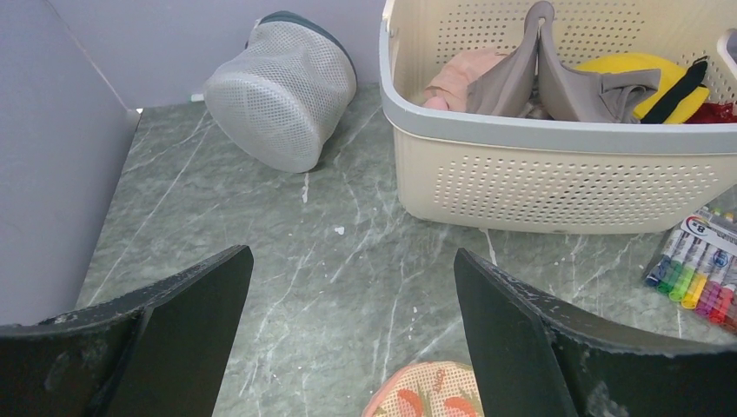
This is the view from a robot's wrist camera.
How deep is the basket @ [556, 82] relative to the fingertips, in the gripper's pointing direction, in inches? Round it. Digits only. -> 9
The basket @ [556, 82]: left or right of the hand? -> right
